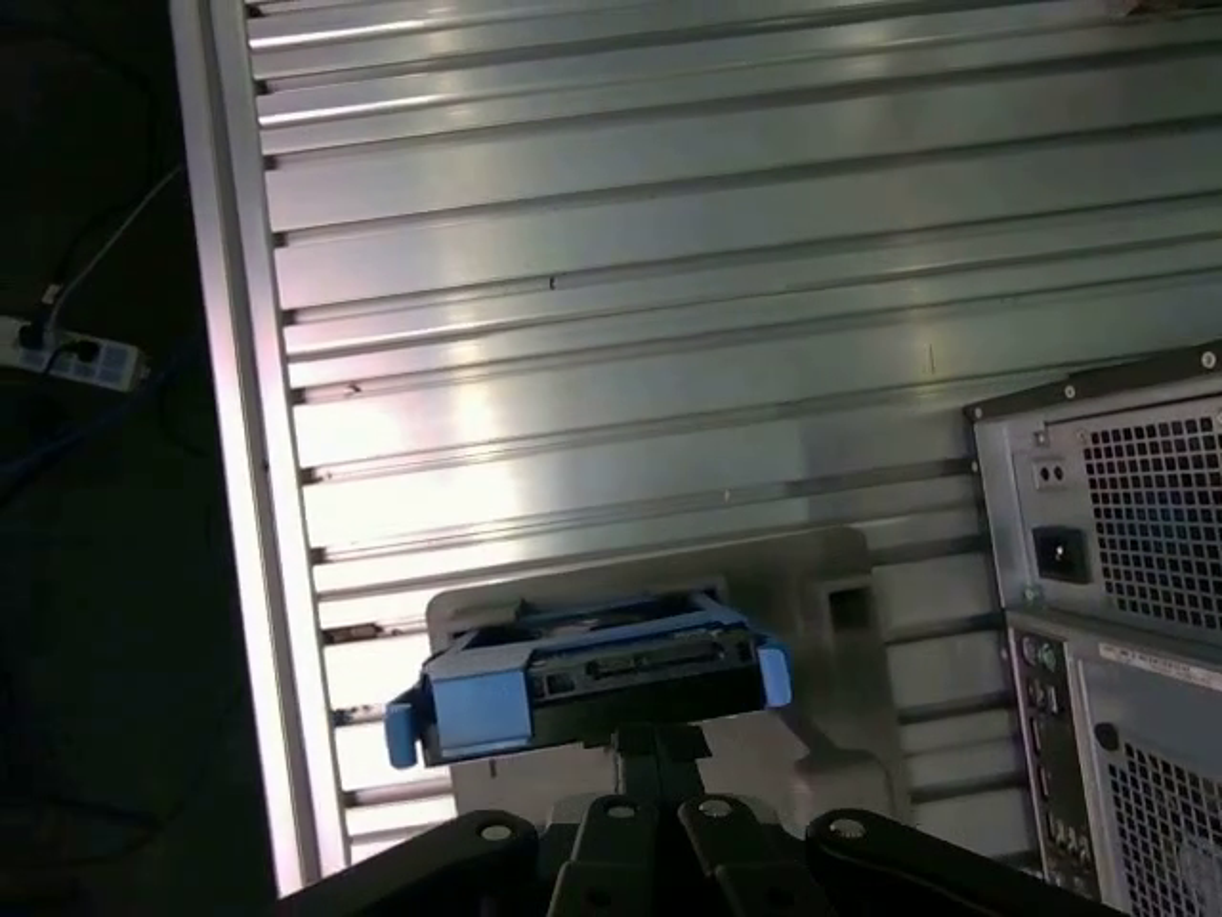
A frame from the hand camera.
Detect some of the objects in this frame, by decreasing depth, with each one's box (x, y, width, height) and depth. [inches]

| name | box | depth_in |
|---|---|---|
| white power strip | [0, 317, 149, 75] | 46.7 |
| gray metal panel | [176, 0, 1046, 890] | 15.0 |
| gray metal panel | [978, 352, 244, 292] | 11.1 |
| gray metal panel | [1010, 611, 212, 306] | 10.9 |

